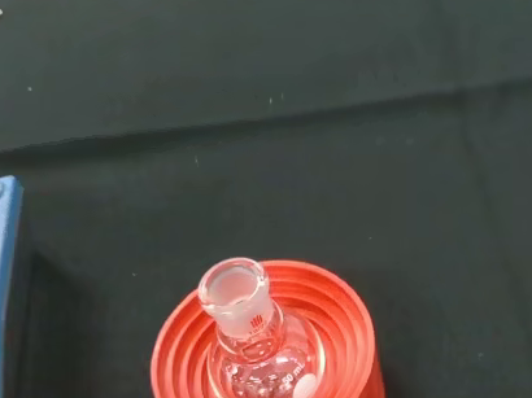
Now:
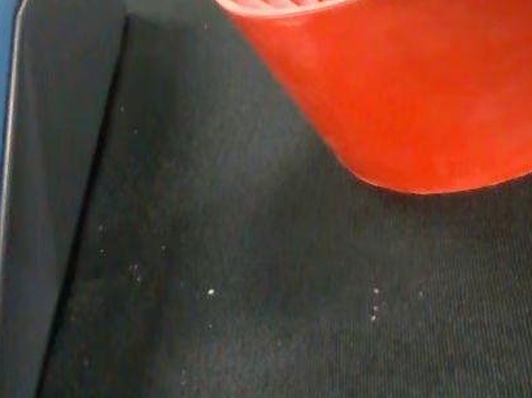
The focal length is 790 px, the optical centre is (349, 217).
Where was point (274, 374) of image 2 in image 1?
out of view
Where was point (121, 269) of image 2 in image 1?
out of view
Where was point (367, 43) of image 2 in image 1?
out of view
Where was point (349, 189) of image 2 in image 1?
out of view
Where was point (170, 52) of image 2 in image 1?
[73, 309]
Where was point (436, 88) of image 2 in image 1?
out of view
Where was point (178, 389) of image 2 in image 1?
out of view
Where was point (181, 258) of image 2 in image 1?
out of view
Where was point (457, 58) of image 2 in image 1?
out of view
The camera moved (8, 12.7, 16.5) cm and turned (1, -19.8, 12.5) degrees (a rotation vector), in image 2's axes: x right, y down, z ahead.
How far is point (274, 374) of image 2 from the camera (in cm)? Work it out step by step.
Match in image 1: out of view, so can't triangulate
Estimated depth ≈ 15.4 cm
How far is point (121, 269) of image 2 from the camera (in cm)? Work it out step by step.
Match in image 1: out of view, so can't triangulate
Estimated depth ≈ 20.4 cm
